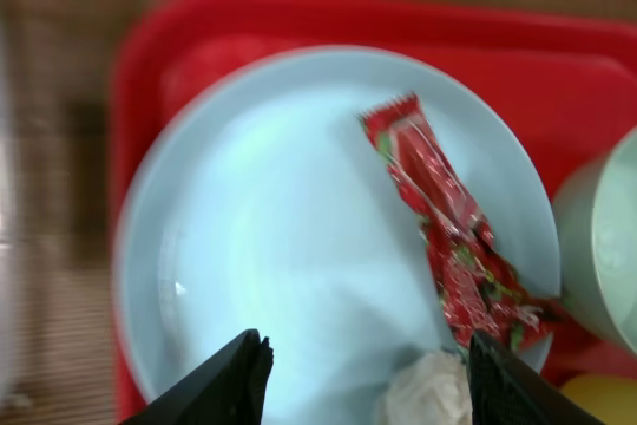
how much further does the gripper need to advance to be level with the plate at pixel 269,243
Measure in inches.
2.8 inches forward.
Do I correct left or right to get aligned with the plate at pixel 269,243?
Left, as far as I can tell.
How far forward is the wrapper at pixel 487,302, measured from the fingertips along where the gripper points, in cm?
Around 7.0 centimetres forward.
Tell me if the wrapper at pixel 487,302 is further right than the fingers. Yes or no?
yes
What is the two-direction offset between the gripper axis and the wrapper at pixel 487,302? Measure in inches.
Move 2.2 inches right and 1.7 inches down.
